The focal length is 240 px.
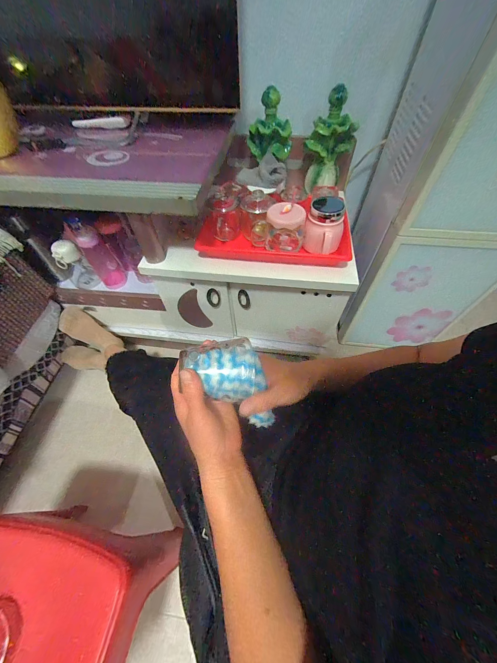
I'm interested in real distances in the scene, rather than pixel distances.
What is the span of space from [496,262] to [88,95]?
1.080 metres

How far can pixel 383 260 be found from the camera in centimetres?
62.2

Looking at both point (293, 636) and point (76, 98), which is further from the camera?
point (76, 98)

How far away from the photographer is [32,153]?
2.013 feet

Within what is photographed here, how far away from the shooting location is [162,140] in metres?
0.640

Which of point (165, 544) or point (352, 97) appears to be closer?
point (165, 544)

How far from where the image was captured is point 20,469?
0.666m

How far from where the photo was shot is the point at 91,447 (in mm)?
774

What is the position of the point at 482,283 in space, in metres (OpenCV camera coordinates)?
(0.601, -0.124, 0.623)

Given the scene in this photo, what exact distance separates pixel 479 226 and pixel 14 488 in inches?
50.19

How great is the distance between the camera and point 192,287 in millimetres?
674

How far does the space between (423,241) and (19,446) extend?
1.187 m

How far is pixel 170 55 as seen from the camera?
0.500 m

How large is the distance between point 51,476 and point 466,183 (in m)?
1.207

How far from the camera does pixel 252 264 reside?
1.990ft

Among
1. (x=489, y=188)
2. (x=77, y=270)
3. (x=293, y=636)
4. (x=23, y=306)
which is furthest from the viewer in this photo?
(x=77, y=270)

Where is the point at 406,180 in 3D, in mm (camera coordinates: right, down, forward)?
(357, -341, 546)

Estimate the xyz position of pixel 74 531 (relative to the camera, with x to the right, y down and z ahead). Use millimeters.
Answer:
(-301, 345, 423)

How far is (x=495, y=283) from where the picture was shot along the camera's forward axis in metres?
0.618

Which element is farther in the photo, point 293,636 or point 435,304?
point 435,304

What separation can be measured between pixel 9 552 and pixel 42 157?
854mm

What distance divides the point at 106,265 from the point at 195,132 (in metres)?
0.460

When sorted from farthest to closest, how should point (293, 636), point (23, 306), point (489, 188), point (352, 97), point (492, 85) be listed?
point (23, 306), point (352, 97), point (489, 188), point (492, 85), point (293, 636)
